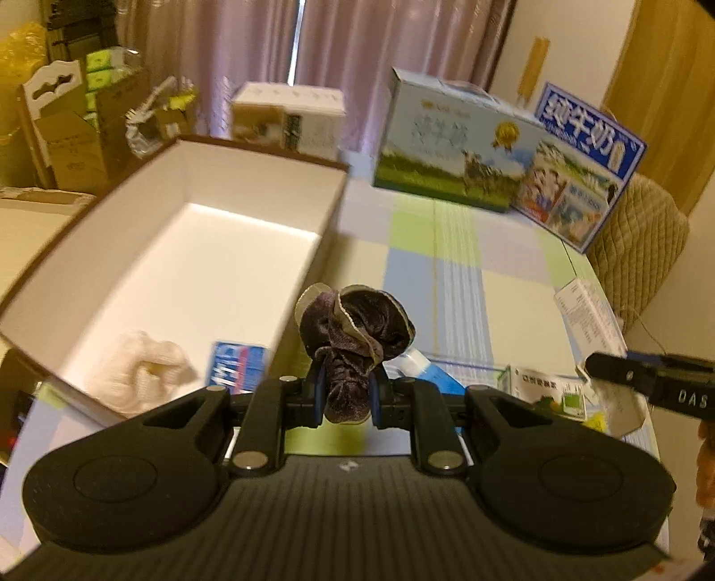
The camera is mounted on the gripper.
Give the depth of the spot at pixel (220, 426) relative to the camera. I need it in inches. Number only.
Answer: 3
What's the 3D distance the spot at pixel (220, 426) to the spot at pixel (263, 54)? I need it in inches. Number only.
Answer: 59
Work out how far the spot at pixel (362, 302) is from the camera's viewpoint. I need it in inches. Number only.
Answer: 6
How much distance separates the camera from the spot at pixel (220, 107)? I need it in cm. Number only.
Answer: 131
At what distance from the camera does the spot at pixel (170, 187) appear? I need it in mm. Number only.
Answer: 381
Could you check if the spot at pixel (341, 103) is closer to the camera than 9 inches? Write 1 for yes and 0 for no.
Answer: 0
